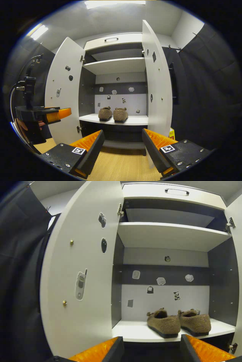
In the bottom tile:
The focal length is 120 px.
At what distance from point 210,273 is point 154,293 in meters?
0.36

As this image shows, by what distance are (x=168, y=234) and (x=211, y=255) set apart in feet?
1.05

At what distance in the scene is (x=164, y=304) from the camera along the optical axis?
625 millimetres

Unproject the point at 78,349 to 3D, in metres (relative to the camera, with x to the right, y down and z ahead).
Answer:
(-0.085, 0.145, 0.162)

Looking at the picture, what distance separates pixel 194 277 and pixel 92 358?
0.69 meters

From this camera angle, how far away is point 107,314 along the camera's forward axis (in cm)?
34.0

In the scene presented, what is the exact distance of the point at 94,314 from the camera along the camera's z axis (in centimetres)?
25.6

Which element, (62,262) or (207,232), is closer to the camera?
(62,262)

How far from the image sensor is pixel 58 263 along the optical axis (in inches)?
5.98

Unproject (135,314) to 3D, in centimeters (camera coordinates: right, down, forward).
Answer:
(7.7, 27.9, 65.2)

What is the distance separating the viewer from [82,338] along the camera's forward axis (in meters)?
0.19

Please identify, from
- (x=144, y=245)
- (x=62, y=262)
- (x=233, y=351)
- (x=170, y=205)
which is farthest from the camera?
(x=144, y=245)

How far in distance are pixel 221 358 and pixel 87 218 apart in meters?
0.30

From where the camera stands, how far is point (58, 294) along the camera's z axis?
0.15m

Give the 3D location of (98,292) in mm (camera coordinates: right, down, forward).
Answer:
(-55, 54, 290)

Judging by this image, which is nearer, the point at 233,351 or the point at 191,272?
the point at 233,351

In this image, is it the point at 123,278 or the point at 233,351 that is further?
the point at 123,278

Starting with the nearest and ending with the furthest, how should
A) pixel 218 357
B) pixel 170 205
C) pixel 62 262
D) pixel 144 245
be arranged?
pixel 218 357, pixel 62 262, pixel 170 205, pixel 144 245

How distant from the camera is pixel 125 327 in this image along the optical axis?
488 mm

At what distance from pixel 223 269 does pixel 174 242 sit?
0.30 metres

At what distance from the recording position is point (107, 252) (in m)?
0.35

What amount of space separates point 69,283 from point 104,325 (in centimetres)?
20.2

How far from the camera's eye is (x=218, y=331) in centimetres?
29.8
